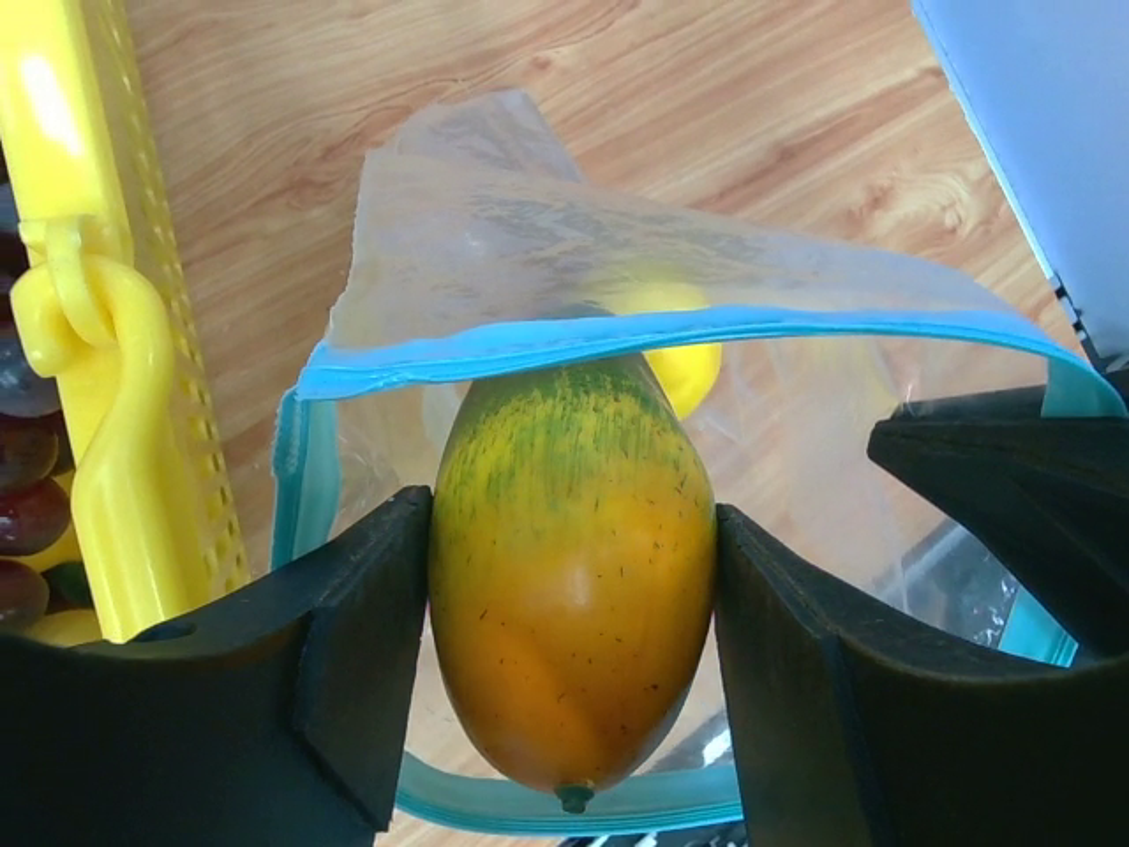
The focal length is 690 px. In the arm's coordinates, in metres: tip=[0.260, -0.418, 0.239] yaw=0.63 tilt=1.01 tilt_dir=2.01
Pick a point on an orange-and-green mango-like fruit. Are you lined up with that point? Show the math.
Orange-and-green mango-like fruit: at (568, 565)
Spot straight below the gripper: (571, 515)
Error right in the picture ~ -0.011 m
Error up in the picture ~ -0.008 m
Picture right, in the arm's axes = (cos(yaw), sin(yaw)) = (cos(0.63), sin(0.63)) = (0.808, 0.589)
Picture up, in the arm's axes = (-sin(yaw), cos(yaw)) = (-0.589, 0.808)
Move = error right * picture right + error up * picture up = -0.011 * (0.808, 0.589) + (-0.008) * (-0.589, 0.808) = (-0.004, -0.013) m
New position = tip + move = (0.260, -0.418) + (-0.004, -0.013) = (0.256, -0.431) m
Length of the move = sqrt((-0.004)**2 + (-0.013)**2) = 0.014 m
Lined up (within 0.02 m)? 0.014 < 0.02, so yes
